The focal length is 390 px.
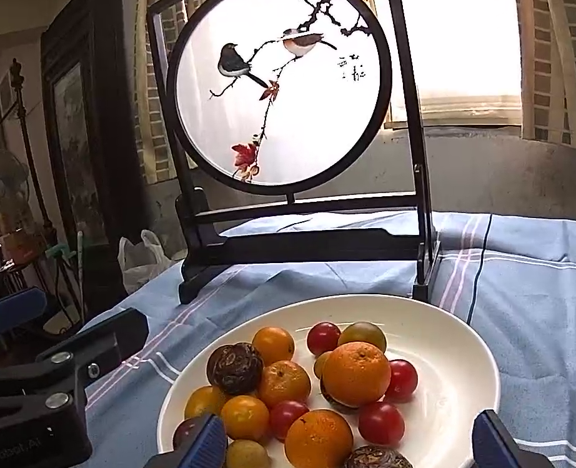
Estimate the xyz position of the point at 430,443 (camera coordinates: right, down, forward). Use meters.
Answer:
(0.089, 0.132, 0.206)

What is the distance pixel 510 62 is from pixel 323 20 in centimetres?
77.4

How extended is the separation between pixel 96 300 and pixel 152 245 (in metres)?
0.71

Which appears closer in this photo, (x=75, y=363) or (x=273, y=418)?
(x=75, y=363)

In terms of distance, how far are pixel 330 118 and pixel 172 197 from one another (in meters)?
1.32

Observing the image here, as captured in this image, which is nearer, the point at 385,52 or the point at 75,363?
the point at 75,363

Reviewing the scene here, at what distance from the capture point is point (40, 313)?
0.20 m

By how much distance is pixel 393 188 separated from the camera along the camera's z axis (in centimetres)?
114.6

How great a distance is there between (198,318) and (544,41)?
942 mm

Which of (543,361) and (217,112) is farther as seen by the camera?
(217,112)

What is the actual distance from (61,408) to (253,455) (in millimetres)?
167

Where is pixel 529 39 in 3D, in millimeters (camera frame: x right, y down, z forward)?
(534, -507, 706)

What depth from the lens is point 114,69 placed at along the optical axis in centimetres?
146.2

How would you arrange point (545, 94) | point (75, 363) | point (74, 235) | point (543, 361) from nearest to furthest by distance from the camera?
point (75, 363) < point (543, 361) < point (545, 94) < point (74, 235)

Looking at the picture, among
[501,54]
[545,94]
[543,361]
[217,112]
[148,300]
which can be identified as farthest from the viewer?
[501,54]

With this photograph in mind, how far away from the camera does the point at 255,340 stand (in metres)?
0.33

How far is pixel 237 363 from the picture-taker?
0.27 metres

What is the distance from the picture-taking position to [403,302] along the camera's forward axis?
0.34 m

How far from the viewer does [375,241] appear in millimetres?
466

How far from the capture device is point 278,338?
325mm

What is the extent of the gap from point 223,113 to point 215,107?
1.6 centimetres

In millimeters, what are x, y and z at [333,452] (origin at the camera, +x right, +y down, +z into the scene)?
(24, 125, 195)

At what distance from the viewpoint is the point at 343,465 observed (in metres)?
0.19
